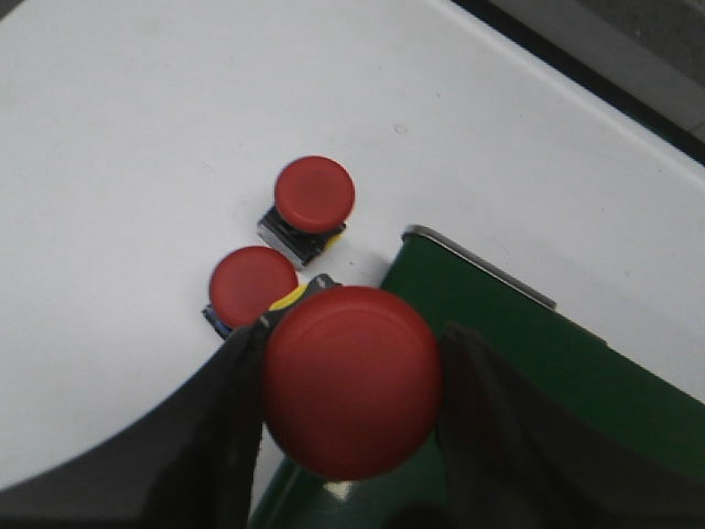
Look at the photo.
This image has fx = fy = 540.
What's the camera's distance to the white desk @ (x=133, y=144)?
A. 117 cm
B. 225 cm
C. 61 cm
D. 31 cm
D
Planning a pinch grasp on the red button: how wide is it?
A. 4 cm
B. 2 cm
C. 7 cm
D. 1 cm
A
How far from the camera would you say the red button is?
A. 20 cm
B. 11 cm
B
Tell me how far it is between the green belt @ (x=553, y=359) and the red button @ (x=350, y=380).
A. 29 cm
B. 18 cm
B
